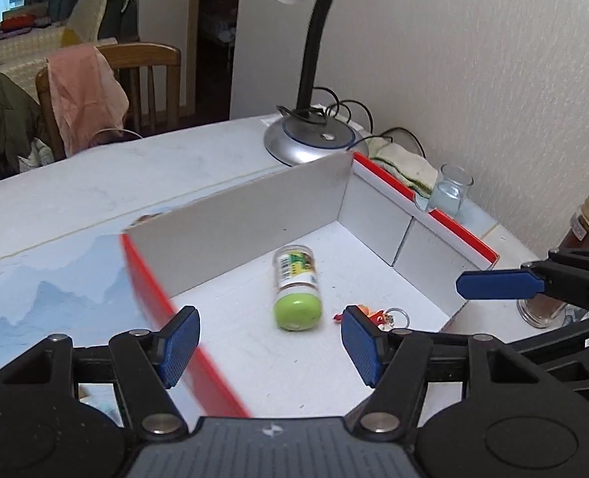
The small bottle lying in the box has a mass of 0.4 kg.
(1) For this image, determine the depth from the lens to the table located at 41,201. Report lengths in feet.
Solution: ~1.4 ft
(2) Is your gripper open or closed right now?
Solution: It is open.
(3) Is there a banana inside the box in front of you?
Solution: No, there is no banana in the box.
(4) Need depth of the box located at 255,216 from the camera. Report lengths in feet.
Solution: ~1.3 ft
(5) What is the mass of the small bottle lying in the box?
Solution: The small bottle has a mass of 0.4 kg.
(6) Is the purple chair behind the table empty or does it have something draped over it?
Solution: The chair is brown wood rather than purple, and it has a pinkish cloth draped over it.
